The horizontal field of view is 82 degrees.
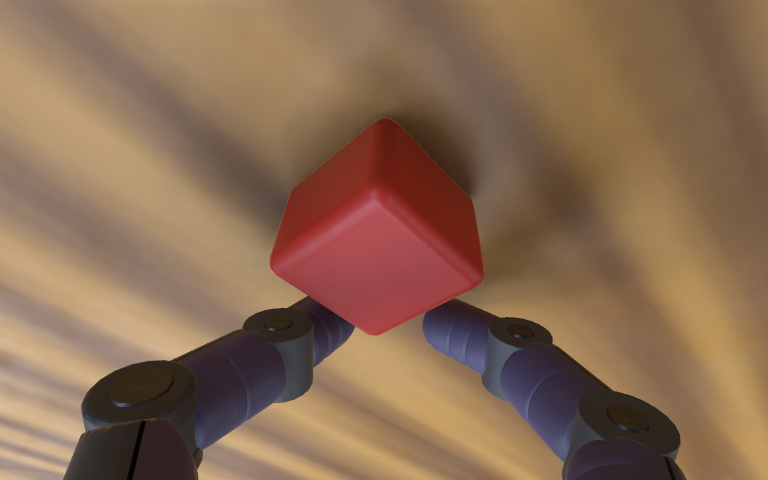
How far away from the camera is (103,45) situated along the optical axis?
9.3 centimetres

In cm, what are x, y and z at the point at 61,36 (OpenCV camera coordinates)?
(-6.7, -4.2, 9.2)

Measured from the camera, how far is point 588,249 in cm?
12.7

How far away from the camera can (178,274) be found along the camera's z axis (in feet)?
0.47

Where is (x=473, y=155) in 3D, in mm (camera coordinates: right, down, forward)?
(22, -20, 107)

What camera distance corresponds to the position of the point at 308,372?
0.11m

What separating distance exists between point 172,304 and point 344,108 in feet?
0.33

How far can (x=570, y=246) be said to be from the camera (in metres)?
0.13

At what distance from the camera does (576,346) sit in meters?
0.16

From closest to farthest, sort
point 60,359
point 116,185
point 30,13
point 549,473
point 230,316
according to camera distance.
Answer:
point 30,13 < point 116,185 < point 230,316 < point 60,359 < point 549,473

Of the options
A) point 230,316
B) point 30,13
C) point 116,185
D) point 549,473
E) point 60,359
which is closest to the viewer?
point 30,13

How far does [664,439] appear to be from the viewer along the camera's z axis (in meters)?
0.08

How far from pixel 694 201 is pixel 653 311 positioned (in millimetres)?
47

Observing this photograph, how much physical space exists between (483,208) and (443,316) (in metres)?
0.03

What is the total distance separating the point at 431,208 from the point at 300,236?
0.03 metres

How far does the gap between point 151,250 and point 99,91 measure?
52mm

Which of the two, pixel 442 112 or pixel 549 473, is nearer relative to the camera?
pixel 442 112

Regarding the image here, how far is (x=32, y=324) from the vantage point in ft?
0.55

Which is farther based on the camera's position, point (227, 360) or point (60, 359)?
point (60, 359)

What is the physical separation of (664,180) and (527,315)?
0.06 m

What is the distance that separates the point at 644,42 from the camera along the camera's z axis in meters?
0.09

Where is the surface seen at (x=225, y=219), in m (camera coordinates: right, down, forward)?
(-0.045, -0.006, 0.125)

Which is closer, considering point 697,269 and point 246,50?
point 246,50
